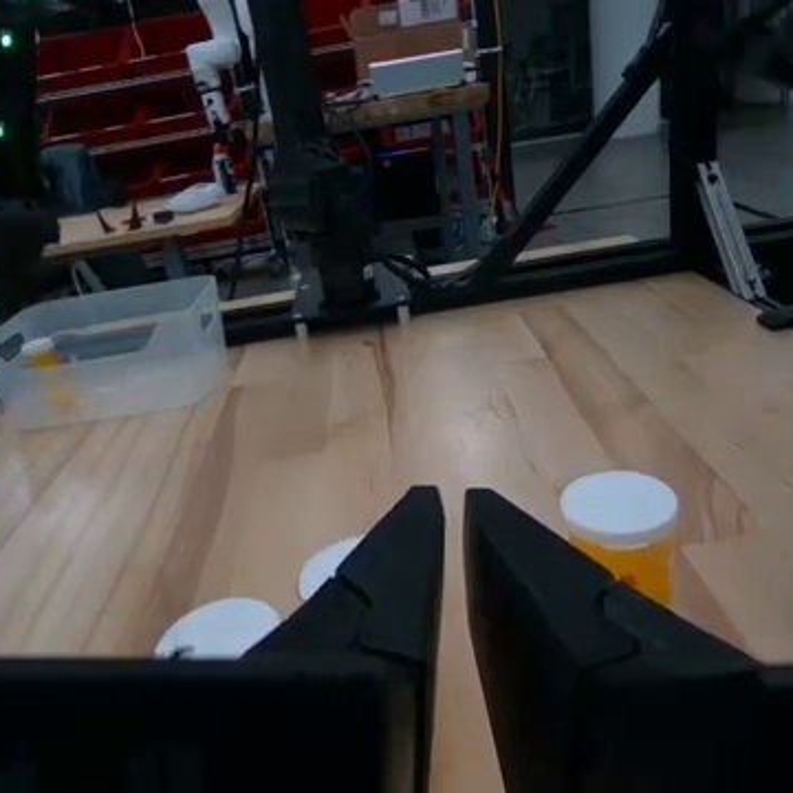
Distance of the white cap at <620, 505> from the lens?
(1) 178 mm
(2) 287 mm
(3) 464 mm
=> (2) 287 mm
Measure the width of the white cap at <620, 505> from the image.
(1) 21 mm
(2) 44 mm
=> (2) 44 mm
